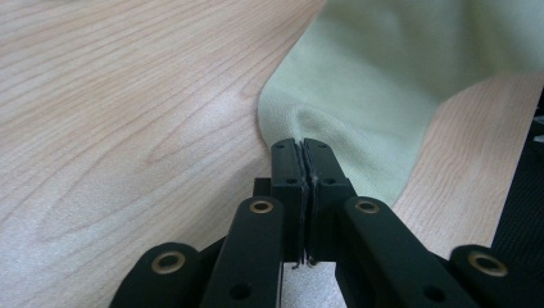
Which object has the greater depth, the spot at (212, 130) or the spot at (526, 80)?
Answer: the spot at (526, 80)
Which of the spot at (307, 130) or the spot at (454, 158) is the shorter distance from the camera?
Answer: the spot at (307, 130)
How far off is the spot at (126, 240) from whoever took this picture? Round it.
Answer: 9 centimeters
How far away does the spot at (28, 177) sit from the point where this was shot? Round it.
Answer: 9 centimeters
